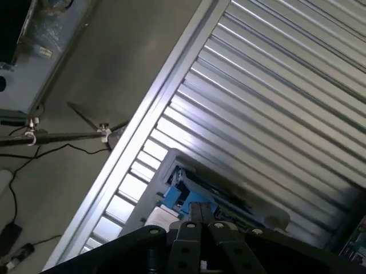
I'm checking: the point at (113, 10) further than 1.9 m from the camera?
no
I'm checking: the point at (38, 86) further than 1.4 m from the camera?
no
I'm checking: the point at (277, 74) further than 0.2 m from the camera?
yes
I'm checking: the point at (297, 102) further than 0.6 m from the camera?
no
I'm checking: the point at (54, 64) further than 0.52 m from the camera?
yes
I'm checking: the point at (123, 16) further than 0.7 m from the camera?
yes
